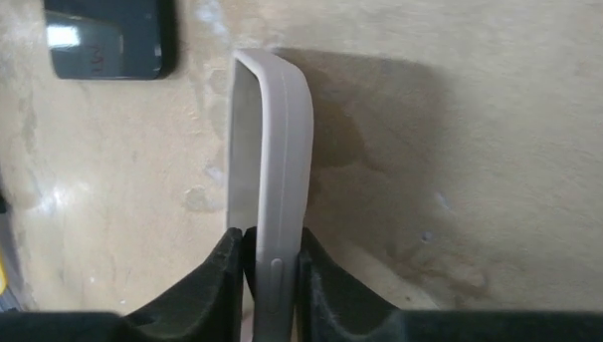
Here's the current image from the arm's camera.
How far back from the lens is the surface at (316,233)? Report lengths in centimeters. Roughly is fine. 17 cm.
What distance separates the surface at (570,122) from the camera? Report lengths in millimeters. Its depth is about 105 mm.
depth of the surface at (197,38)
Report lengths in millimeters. 189 mm from the camera.
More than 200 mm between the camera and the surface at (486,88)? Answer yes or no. no
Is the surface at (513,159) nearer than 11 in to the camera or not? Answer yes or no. yes
